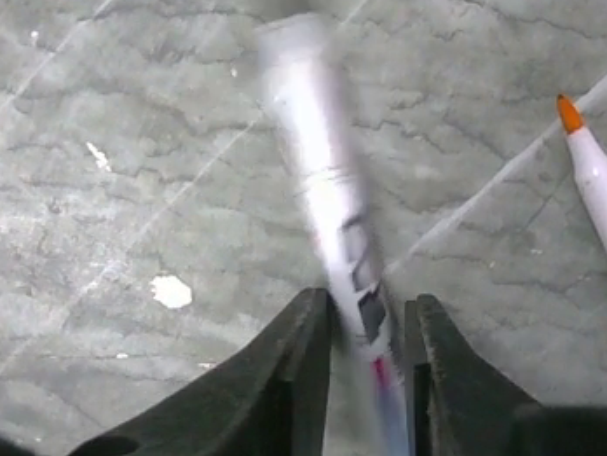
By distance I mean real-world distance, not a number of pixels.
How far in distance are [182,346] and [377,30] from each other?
75 millimetres

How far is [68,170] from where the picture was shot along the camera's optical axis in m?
0.152

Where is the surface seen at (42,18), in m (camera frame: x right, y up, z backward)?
(-0.048, 0.039, -0.146)

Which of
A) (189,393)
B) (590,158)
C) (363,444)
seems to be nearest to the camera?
(189,393)

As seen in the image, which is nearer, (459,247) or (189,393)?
(189,393)

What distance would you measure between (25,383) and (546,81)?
122mm

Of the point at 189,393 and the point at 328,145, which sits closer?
the point at 189,393

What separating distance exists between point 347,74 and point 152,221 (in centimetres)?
4.8

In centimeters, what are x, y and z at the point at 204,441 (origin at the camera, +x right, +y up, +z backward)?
(-1.0, -2.1, -7.8)

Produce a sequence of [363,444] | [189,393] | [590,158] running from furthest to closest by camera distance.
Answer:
1. [363,444]
2. [590,158]
3. [189,393]

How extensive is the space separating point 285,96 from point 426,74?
27 millimetres

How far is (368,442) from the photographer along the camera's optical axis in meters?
0.161

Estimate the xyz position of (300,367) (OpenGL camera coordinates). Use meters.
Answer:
(0.000, -0.020, -0.110)

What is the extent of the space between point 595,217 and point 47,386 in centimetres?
11.6

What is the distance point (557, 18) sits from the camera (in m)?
0.135

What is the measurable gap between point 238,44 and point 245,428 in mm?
83

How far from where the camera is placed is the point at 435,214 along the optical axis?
0.146m

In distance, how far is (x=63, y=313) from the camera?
16.0cm

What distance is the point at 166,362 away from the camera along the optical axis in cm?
16.1

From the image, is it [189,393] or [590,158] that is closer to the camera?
[189,393]

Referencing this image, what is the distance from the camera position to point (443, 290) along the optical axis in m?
0.151

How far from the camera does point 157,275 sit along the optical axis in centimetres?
15.6

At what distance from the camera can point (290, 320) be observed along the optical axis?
0.127 metres
